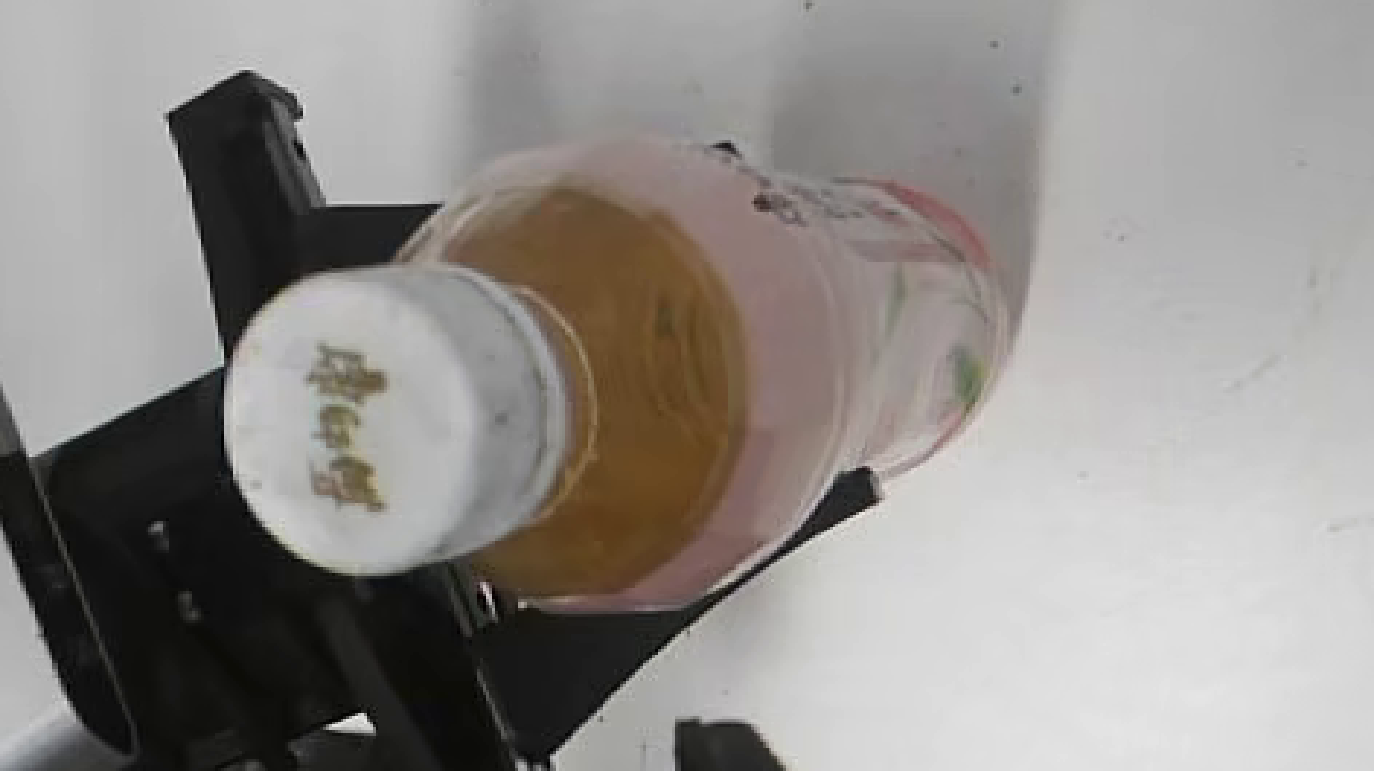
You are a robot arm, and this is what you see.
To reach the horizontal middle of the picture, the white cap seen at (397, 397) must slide right.
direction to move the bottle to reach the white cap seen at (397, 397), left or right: left
